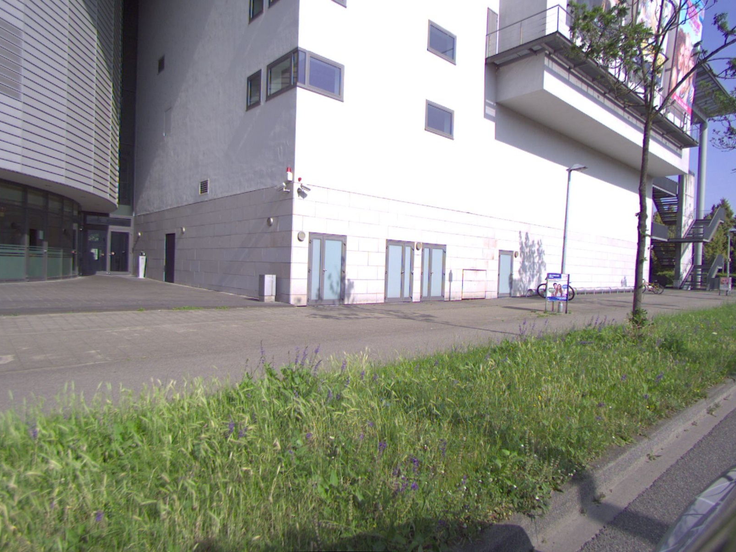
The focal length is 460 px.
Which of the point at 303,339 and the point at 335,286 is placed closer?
the point at 303,339

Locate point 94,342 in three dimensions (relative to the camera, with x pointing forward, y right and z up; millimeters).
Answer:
(6736, -4149, -974)

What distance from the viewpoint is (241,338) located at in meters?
7.72

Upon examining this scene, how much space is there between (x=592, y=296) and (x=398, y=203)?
12.2 metres

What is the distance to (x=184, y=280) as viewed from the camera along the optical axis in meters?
19.5

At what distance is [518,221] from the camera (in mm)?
22163

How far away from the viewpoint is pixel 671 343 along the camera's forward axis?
7681 mm

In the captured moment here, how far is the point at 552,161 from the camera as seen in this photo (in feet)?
80.2

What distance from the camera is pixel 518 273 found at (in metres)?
22.3

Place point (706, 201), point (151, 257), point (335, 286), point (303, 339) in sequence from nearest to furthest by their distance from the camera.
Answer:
point (303, 339) → point (335, 286) → point (151, 257) → point (706, 201)

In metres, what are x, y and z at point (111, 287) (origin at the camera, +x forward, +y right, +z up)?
(14.89, -8.61, -0.39)

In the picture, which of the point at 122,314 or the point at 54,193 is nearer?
the point at 122,314

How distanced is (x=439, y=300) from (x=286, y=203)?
7.29m

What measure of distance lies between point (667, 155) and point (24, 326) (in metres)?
34.6

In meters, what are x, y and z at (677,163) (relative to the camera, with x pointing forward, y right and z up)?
(32.01, 20.90, 7.34)

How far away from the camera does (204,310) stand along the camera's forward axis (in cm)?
1091

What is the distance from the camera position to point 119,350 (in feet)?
20.8

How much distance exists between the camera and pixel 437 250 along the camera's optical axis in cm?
1812

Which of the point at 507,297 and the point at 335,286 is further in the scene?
the point at 507,297

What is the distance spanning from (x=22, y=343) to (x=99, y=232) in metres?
22.7

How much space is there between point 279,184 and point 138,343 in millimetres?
7519

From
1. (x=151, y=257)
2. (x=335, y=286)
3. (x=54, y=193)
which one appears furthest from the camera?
(x=151, y=257)

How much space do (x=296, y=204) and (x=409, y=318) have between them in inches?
188
